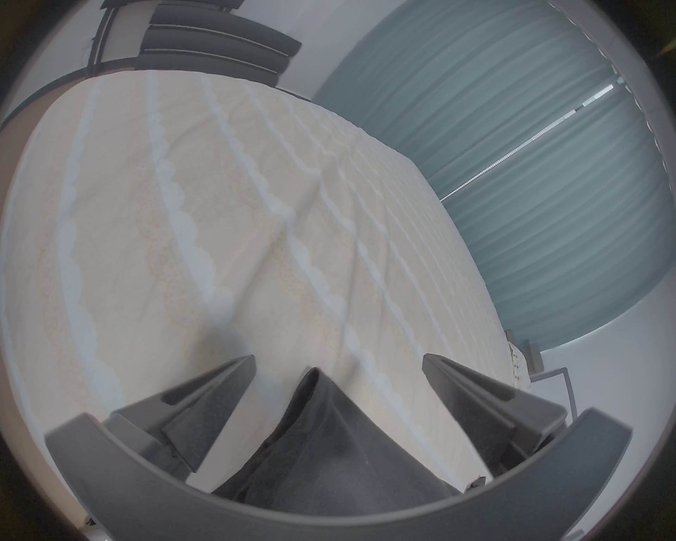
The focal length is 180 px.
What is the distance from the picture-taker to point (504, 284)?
114.7 cm

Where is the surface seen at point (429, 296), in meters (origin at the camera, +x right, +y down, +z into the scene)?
(0.152, 0.042, 0.277)

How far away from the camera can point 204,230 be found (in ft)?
0.336

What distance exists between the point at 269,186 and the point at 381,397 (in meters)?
0.217

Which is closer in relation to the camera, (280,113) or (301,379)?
(301,379)

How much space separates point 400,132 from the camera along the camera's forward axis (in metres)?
1.215

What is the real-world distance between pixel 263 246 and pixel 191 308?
64mm

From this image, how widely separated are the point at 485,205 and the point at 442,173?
40.3 cm

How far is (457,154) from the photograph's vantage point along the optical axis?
104.7 cm

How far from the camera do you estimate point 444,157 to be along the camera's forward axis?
110.6 centimetres

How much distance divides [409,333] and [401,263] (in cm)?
10.1

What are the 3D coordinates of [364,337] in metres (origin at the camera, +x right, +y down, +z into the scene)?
(0.025, 0.059, 0.156)

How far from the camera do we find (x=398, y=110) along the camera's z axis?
114.5 cm

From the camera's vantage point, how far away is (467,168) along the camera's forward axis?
104.7 cm

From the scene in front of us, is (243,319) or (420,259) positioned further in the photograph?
(420,259)

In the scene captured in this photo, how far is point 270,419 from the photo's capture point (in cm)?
8.4

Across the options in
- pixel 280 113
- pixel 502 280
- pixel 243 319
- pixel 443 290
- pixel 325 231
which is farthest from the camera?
pixel 502 280

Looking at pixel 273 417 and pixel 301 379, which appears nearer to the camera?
pixel 273 417

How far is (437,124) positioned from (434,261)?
138.4cm

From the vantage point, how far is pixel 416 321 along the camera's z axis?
22.1cm

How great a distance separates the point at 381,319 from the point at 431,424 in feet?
0.506

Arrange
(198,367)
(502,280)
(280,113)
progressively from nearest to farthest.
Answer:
(198,367), (280,113), (502,280)

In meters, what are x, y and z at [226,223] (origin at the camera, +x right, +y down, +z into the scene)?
(-0.078, -0.033, 0.115)
